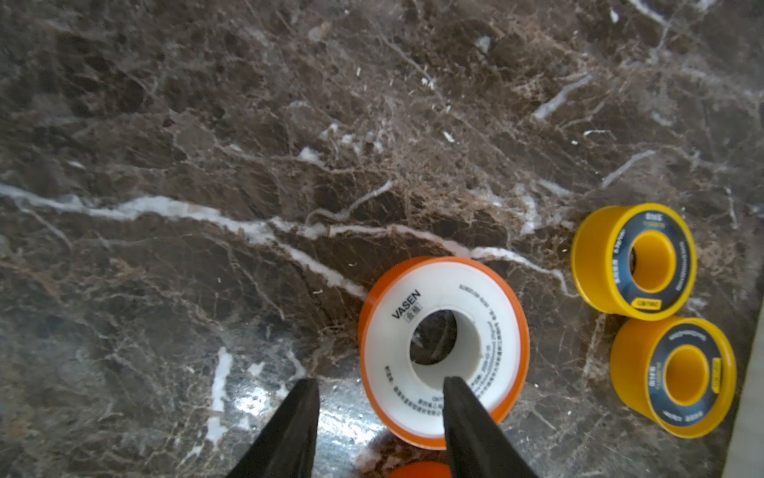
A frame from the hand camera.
end effector to the orange sealing tape spool at (x=425, y=286) axial: 0.029 metres
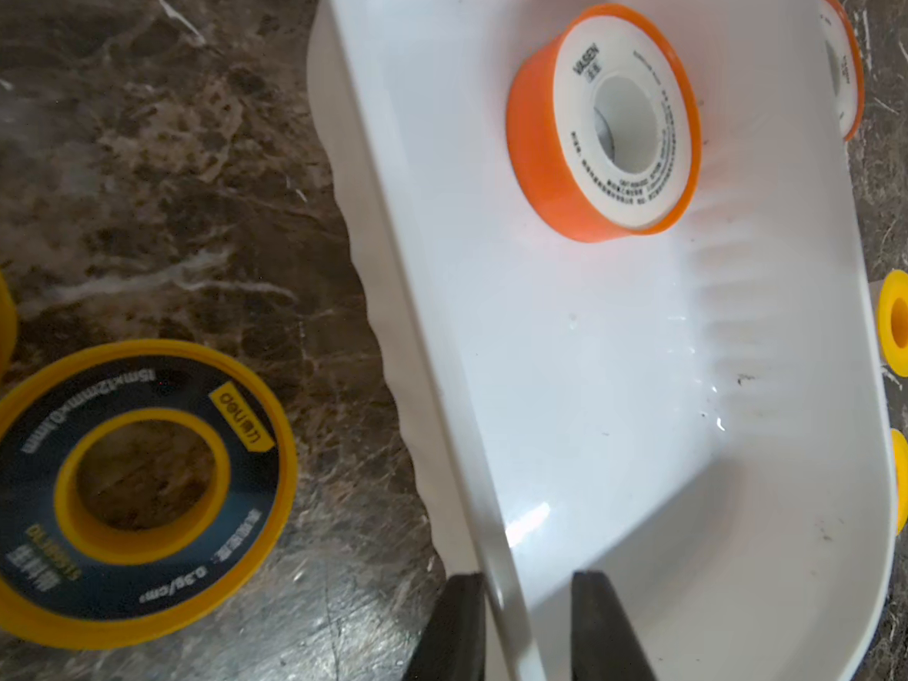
end effector to the orange sealing tape spool at (x=601, y=107) axial: 0.125 metres
